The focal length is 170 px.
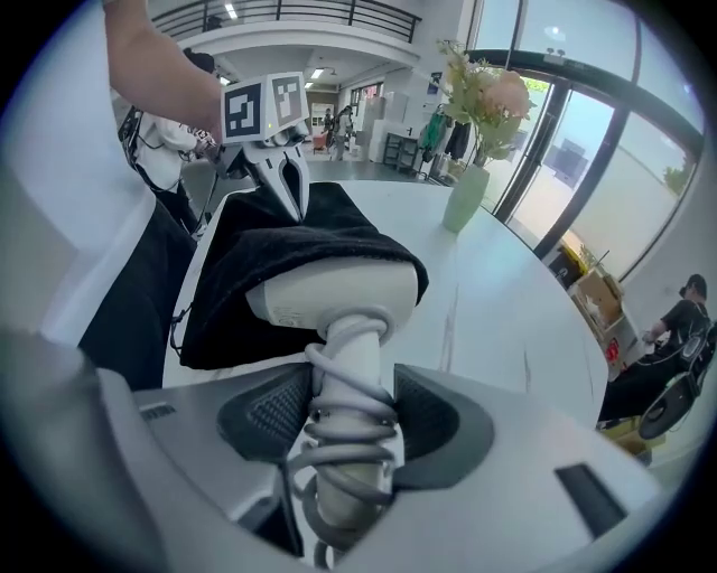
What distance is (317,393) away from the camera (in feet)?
0.289

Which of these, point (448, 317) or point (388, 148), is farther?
point (388, 148)

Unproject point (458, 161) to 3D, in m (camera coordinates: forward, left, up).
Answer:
(2.385, -1.849, 2.132)

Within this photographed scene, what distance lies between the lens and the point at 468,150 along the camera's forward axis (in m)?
2.022

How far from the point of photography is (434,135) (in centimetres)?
224.0

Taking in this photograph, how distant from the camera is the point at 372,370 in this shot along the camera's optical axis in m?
0.087

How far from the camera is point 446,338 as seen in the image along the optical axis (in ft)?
0.533

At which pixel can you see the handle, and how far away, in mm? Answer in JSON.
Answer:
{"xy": [350, 364], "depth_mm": 88}

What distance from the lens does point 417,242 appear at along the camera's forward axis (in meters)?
0.265

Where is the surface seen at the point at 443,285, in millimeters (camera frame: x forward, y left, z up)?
(210, -116, -7)

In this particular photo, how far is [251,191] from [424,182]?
11.611 feet

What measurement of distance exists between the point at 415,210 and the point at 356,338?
0.330m

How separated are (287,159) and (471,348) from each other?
1.067ft

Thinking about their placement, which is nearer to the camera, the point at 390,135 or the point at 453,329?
the point at 453,329

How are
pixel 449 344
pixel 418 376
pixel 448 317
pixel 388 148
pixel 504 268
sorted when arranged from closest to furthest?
pixel 418 376 → pixel 449 344 → pixel 448 317 → pixel 504 268 → pixel 388 148

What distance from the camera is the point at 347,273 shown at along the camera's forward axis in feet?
0.353

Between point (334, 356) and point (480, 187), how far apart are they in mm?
325

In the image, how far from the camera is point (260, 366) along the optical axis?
0.408ft
